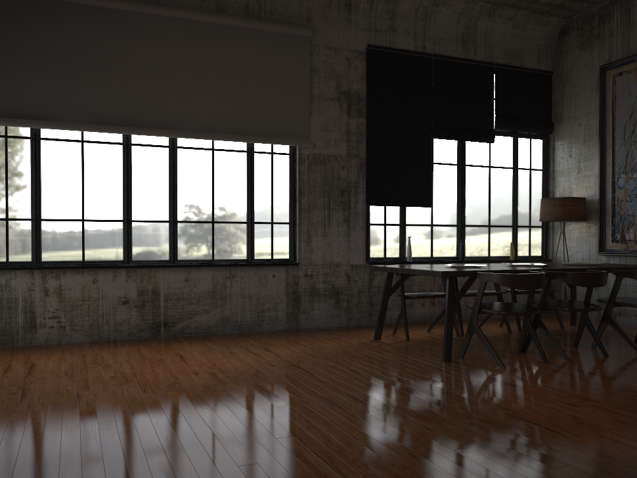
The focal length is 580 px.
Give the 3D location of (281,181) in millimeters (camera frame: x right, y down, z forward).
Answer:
(-555, -858, 8729)

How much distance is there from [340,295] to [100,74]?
4.59 m

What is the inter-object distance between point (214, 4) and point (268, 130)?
1.88 metres

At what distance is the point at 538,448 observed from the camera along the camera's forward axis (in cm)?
369

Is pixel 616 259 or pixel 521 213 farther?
pixel 521 213

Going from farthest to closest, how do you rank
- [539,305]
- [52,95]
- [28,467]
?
[52,95]
[539,305]
[28,467]

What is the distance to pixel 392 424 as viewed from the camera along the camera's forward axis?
418cm

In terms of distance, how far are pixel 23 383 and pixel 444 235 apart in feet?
22.2

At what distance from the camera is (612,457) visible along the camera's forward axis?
3.55 metres

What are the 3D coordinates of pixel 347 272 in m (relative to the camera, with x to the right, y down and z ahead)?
(0.45, 0.53, 9.04)

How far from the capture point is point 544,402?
15.7ft

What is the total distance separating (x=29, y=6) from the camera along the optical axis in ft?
23.9

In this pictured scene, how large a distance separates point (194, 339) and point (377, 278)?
10.0 ft

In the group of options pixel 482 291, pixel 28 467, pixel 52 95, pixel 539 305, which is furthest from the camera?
pixel 52 95

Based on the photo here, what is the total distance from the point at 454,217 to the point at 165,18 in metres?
5.49

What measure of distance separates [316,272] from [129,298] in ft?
9.01

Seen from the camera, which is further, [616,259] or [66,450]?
[616,259]

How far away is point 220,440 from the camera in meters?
3.83

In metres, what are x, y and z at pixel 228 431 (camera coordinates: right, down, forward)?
(-0.62, 1.34, 4.01)

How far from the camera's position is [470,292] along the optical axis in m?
8.35

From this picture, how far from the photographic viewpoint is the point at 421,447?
3710 millimetres

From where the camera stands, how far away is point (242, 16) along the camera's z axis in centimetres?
841
